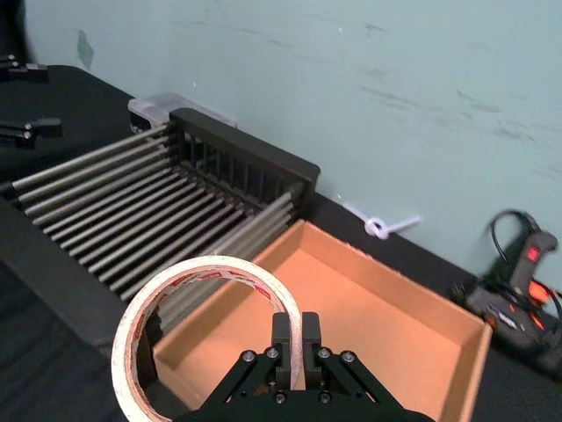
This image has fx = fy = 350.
Question: Is the white tape at x=212, y=266 further away from the camera than point x=158, y=325? Reply YES or NO.
Answer: NO

Question: Find which of point x=165, y=358 and point x=71, y=171 lies farther from the camera.
Answer: point x=71, y=171

Question: How far away from the viewer does point x=517, y=146 sit? Measure in millimeters. Just the number.
Answer: 308

Question: what depth is point x=521, y=253 at
Measure in millimeters. Just the number.
Answer: 316

Question: distance from camera to point x=464, y=68? Measure in millimeters. Just the number.
Answer: 306

